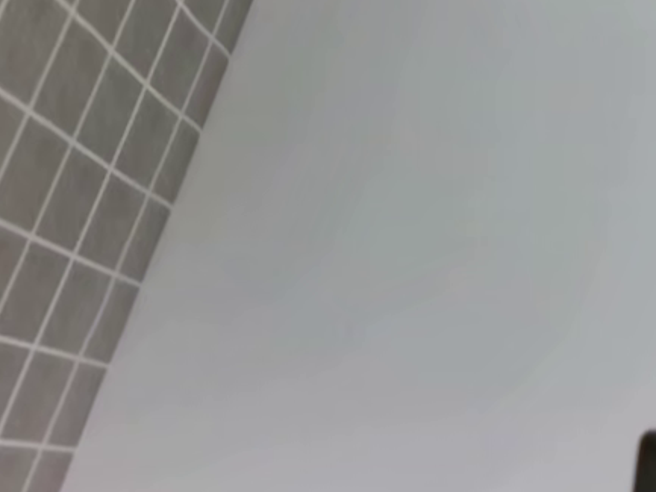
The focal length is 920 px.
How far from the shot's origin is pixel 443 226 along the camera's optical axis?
637 millimetres

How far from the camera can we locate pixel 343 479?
24.03 inches

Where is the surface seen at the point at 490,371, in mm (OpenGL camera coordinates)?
(106, -82, -601)

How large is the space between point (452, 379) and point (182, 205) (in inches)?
9.81

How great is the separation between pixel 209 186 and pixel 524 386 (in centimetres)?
27.8

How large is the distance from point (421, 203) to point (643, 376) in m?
0.187

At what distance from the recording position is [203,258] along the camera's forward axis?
684 millimetres

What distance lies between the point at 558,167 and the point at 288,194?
194 millimetres

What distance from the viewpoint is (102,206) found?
632 millimetres

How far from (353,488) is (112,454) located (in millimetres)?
179

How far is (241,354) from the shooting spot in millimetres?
655

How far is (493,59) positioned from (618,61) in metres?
0.087

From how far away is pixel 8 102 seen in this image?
520 millimetres

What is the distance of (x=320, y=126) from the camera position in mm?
687

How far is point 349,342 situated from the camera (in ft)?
2.080

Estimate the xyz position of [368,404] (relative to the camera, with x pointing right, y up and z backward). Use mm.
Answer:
(28, -107, -619)

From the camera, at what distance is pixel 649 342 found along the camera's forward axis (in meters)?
0.577

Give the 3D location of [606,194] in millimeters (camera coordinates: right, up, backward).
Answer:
(185, 34, -609)
